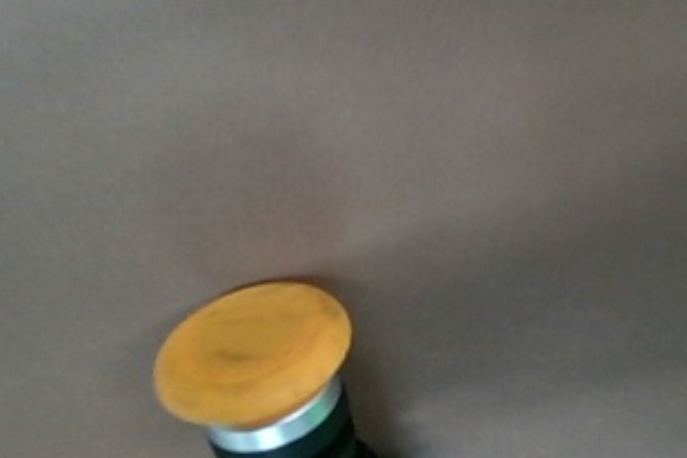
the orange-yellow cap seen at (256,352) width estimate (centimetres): 3.7
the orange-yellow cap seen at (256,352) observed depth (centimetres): 16.4
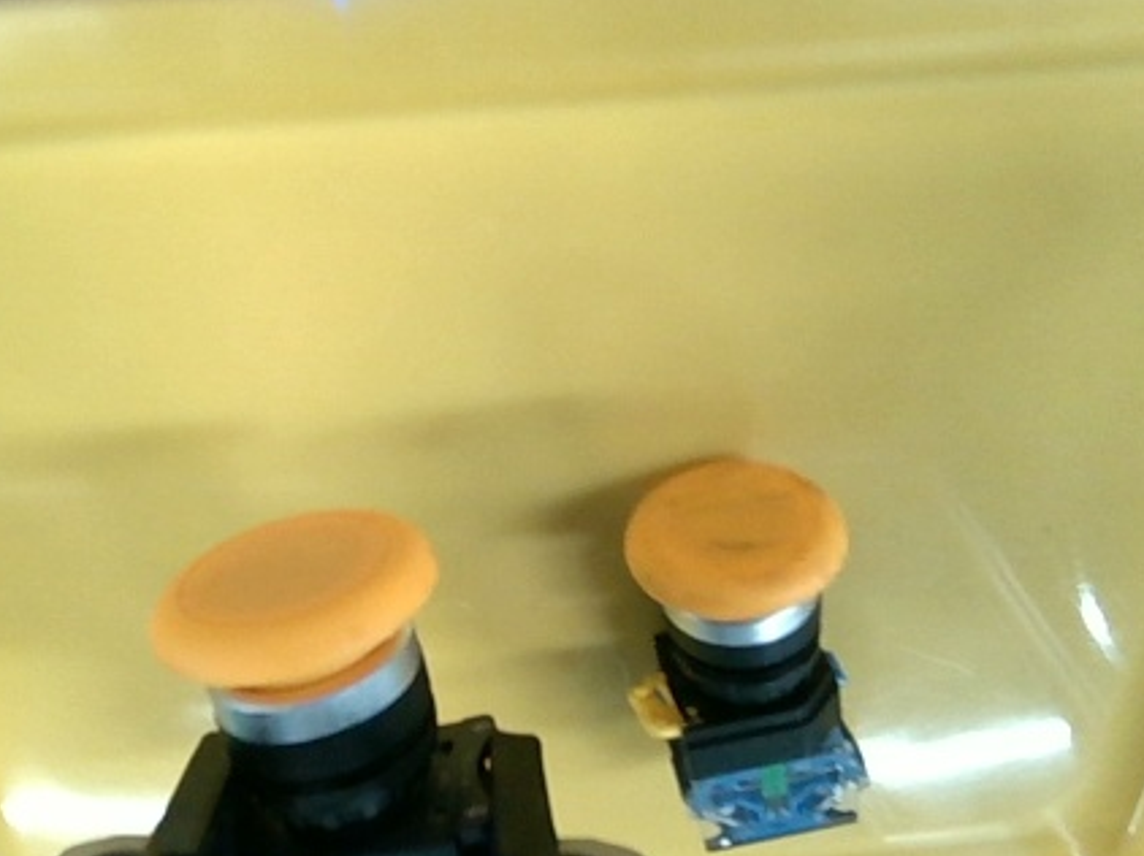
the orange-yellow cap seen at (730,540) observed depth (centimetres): 19.0
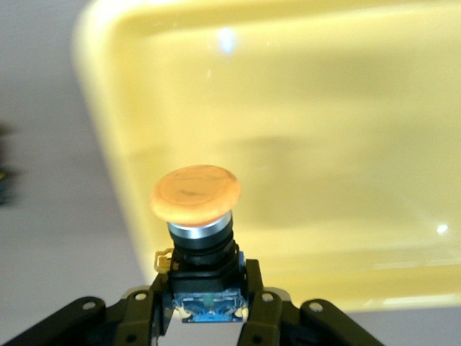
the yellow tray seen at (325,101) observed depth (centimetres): 19.7
